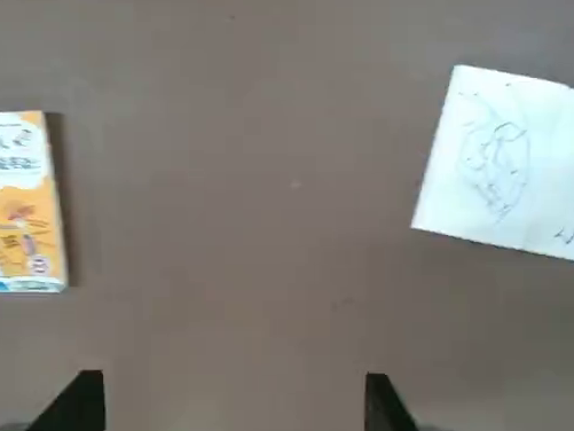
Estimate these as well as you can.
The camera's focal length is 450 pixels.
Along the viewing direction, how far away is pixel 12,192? About 54.8 cm
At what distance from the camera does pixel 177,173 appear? About 57.6 cm
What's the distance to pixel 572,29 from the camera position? About 56.3 cm
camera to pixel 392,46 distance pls About 56.0 cm
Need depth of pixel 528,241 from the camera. About 60.4 cm
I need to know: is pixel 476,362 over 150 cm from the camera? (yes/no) No
